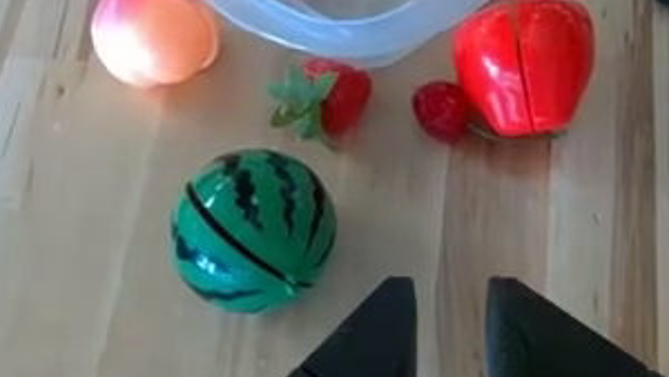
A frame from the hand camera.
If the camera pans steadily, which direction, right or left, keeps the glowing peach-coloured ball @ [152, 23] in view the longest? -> Left.
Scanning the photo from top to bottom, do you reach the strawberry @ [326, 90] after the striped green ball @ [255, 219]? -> No.
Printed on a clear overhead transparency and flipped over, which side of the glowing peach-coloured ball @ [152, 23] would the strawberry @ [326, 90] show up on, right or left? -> Left.
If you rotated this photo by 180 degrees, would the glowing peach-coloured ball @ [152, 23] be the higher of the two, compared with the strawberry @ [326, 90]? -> No.
